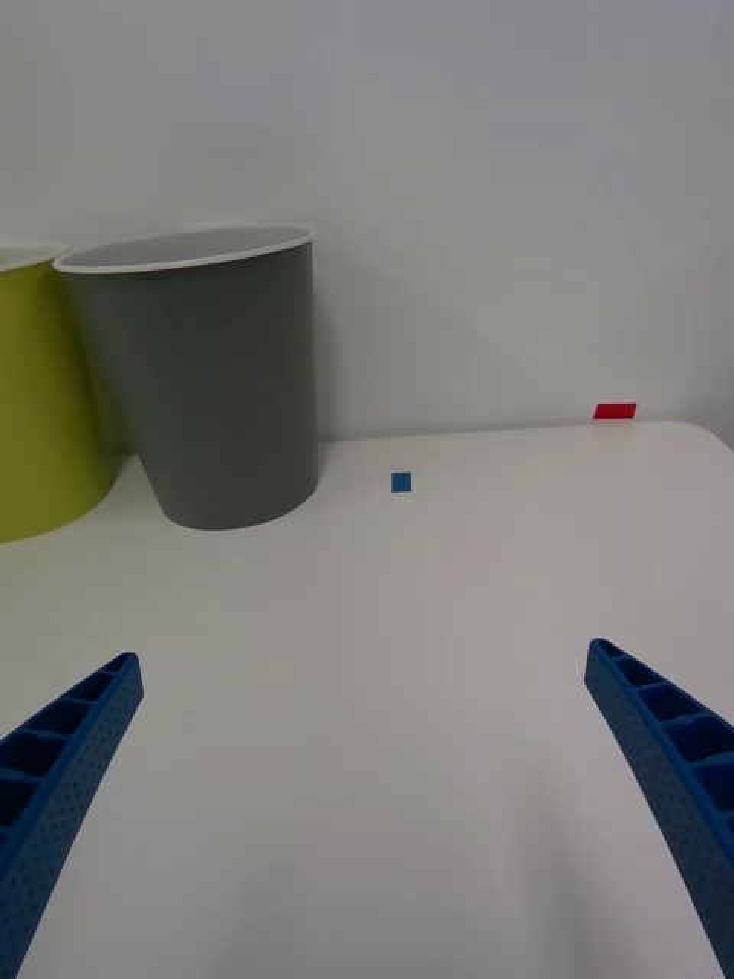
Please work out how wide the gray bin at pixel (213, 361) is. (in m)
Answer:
0.17 m.
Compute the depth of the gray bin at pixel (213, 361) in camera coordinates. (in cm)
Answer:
44 cm.
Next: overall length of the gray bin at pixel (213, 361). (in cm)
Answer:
27 cm.
